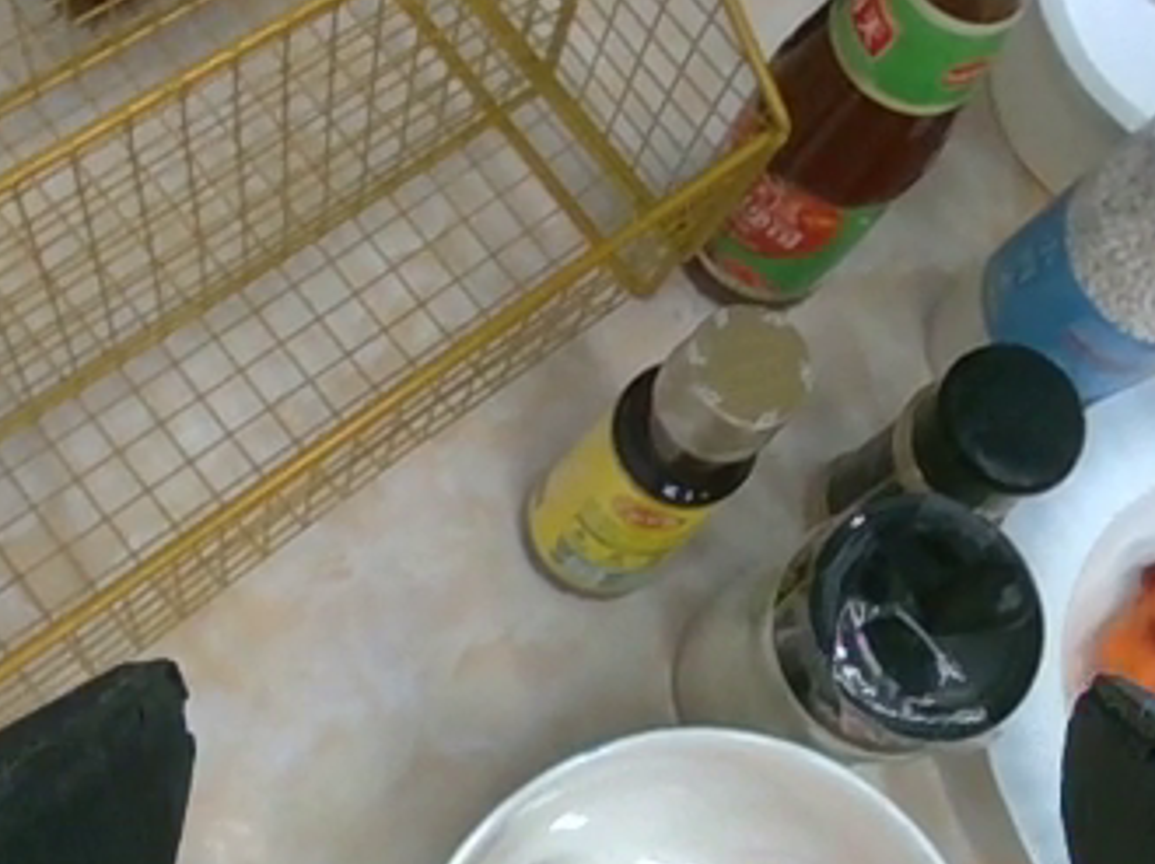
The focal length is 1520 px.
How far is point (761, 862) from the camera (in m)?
0.43
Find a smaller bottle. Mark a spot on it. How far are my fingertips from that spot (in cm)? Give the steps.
Where the fingertips would meet: at (609, 715), depth ~ 14.9 cm
Smaller bottle: at (621, 501), depth ~ 37.3 cm
Ahead = object depth - fingertip depth = 37.3 - 14.9 = 22.4 cm
Right of the fingertips ~ 0.3 cm
Down from the fingertips ~ -2.3 cm
Straight-line distance = sqrt(ahead**2 + right**2 + down**2) = sqrt(22.4**2 + 0.3**2 + (-2.3)**2) = 22.5 cm
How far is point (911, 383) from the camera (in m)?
0.50
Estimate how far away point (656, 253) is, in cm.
47.9
